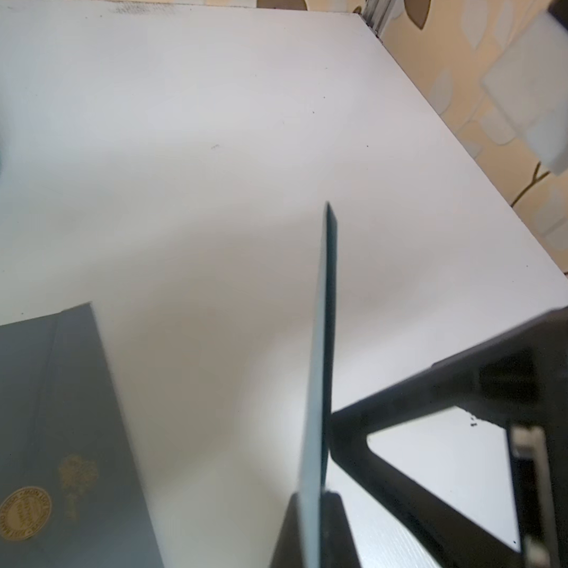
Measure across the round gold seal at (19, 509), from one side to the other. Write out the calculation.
Actual size: about 2.5 cm
Edge pixels: (7, 497), (40, 529)
Size in pixels = sqrt((40 - 7)^2 + (529 - 497)^2) = 46 px
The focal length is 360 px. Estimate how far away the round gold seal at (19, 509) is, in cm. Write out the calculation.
Depth = focal length * actual size / size in pixels = 360 * 2.5 / 46 = 19.6 cm
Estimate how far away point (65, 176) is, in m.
0.291
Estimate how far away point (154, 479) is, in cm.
22.4
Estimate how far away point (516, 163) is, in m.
0.556
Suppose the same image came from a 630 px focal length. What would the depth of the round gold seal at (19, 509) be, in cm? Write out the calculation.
Depth = focal length * actual size / size in pixels = 630 * 2.5 / 46 = 34.2 cm
